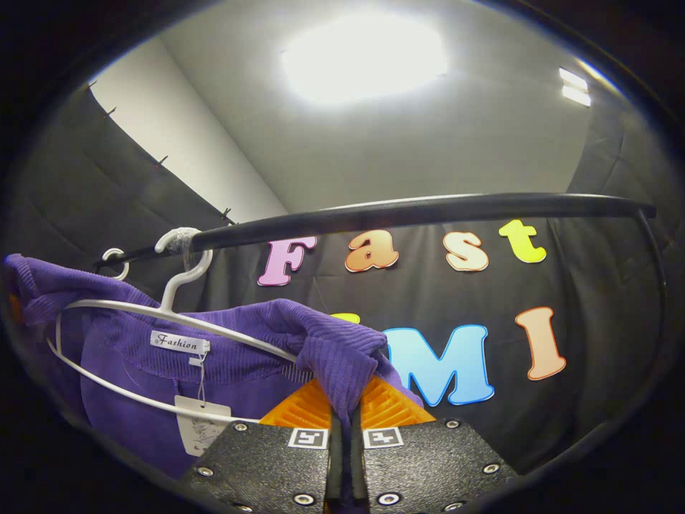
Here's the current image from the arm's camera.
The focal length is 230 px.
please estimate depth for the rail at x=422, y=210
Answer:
Roughly 4.7 inches from the viewpoint.
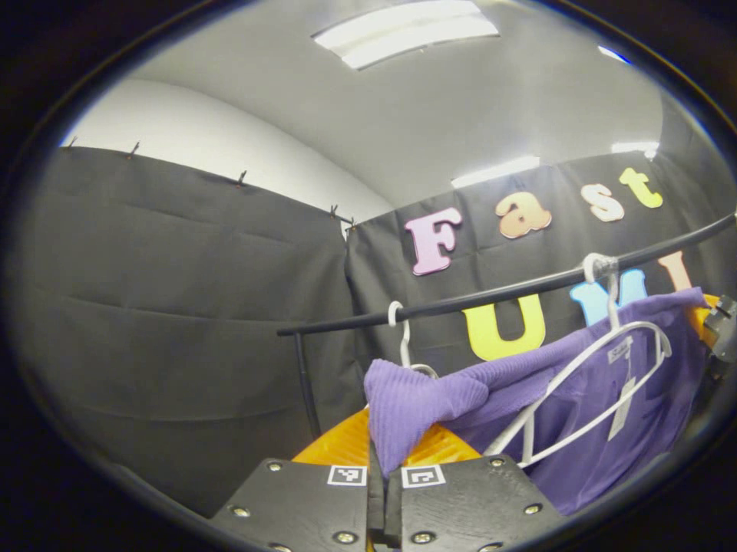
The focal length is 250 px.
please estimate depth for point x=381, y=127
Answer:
Roughly 78.2 inches from the viewpoint.
